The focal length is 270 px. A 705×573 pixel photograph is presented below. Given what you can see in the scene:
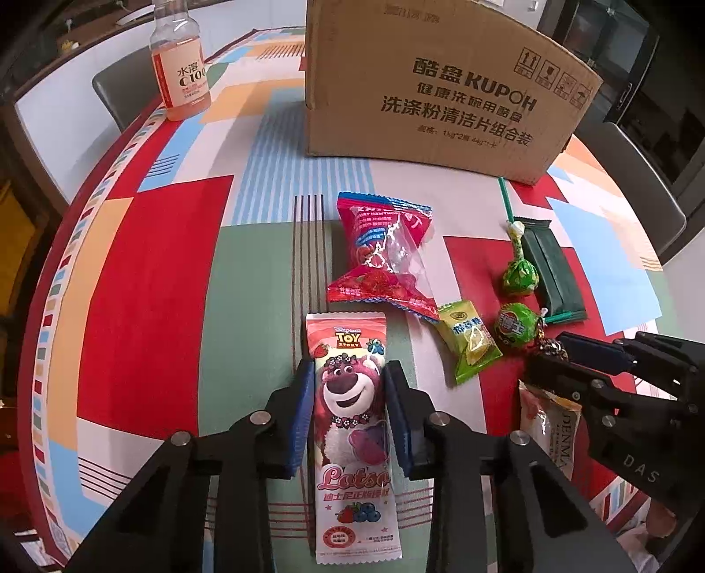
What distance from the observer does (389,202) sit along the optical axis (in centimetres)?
14.8

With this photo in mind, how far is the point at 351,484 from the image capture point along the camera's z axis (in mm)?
98

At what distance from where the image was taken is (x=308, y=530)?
94 mm

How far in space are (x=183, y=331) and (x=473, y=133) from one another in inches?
9.70

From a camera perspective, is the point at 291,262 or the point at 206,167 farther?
the point at 206,167

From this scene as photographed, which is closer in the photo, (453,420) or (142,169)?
(453,420)

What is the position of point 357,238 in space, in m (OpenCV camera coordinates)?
(0.004, -0.031, 0.133)

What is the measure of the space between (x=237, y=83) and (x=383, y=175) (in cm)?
31.0

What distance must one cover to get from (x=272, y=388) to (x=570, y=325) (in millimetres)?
209

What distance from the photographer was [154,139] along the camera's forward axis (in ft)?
0.693

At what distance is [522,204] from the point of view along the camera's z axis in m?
0.205

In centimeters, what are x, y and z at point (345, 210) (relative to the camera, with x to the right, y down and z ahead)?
(-0.2, -5.1, 14.9)

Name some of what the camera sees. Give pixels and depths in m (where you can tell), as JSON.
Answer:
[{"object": "red hawthorn packet", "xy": [379, 251], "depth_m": 0.128}, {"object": "yellow-green candy", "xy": [469, 344], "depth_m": 0.126}, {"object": "dark green packet", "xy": [551, 269], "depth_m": 0.162}, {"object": "pink Lotso snack packet", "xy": [350, 397], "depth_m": 0.114}, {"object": "drink bottle", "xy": [181, 66]}, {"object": "cardboard box", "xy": [419, 88], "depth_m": 0.139}]

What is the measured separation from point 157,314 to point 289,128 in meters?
0.202

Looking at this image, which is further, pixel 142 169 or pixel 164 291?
pixel 142 169

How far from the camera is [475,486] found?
0.166ft

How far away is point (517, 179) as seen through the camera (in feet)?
0.699

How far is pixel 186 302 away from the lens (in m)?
0.137
